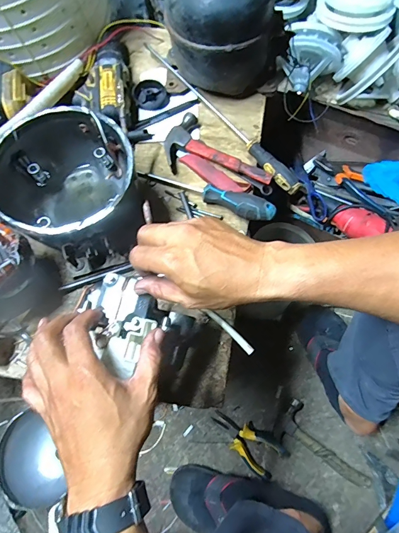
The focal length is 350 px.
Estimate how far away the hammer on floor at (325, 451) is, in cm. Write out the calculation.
Opposite edges: (291, 400), (370, 486)
True size parallel to the image plane ≈ 23.8 cm
Apparent size = √((370 - 291)² + (486 - 400)²) = 117 px
Depth = focal length · true size / apparent size = 350 · 23.8 / 117 = 71.2 cm
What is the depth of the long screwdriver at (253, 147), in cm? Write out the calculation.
Opposite edges: (148, 44), (295, 192)
True size parallel to the image plane ≈ 34.6 cm
Apparent size = √((295 - 148)² + (192 - 44)²) = 209 px
Depth = focal length · true size / apparent size = 350 · 34.6 / 209 = 57.9 cm
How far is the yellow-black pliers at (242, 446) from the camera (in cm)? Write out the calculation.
Opposite edges: (213, 417), (270, 479)
True size parallel to the image plane ≈ 17.1 cm
Apparent size = √((270 - 213)² + (479 - 417)²) = 84 px
Depth = focal length · true size / apparent size = 350 · 17.1 / 84 = 71.3 cm
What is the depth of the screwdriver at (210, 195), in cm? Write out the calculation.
Opposite edges: (138, 173), (273, 217)
True size parallel to the image plane ≈ 21.6 cm
Apparent size = √((273 - 138)² + (217 - 173)²) = 142 px
Depth = focal length · true size / apparent size = 350 · 21.6 / 142 = 53.2 cm
